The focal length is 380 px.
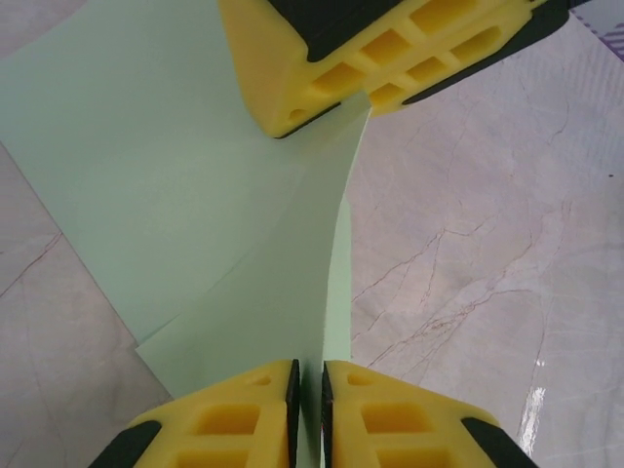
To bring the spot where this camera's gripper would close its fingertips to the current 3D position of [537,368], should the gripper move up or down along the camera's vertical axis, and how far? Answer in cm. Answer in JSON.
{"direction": "down", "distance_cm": 2.5}

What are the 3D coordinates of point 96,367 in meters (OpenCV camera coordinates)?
(-0.057, 0.036, 0.103)

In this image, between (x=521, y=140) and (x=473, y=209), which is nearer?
(x=473, y=209)

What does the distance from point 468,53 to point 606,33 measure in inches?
19.21

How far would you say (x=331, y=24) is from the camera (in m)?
0.061

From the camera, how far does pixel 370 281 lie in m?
0.154

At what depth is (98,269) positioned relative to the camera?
11.4cm

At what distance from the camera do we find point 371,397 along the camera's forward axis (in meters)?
0.071

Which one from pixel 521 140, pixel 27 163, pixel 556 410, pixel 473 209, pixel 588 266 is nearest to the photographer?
pixel 27 163

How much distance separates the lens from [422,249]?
6.82 inches

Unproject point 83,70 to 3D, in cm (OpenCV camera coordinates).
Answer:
(-8.2, -6.0, 13.9)

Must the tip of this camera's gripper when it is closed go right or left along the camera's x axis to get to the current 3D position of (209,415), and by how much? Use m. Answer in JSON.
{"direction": "left", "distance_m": 0.019}

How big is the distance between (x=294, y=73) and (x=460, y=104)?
7.93 inches

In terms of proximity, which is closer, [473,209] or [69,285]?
[69,285]

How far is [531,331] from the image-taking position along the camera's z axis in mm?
181

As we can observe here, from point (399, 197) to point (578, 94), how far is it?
26.6 cm

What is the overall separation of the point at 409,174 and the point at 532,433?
0.125m

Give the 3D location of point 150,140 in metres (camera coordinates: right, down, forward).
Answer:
(-0.055, -0.034, 0.135)

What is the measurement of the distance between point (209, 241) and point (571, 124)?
30.9cm

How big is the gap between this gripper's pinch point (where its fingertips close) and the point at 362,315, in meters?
0.057

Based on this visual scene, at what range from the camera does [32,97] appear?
12.7 cm

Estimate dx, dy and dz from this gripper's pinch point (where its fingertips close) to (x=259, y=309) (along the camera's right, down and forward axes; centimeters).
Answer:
(-1.6, -1.1, 3.1)

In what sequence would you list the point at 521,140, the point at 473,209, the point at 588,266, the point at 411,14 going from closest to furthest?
the point at 411,14, the point at 473,209, the point at 588,266, the point at 521,140

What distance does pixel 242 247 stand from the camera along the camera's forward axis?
133 millimetres

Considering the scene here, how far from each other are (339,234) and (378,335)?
0.139 feet

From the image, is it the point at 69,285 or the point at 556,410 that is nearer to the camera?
the point at 69,285

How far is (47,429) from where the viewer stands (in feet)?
0.308
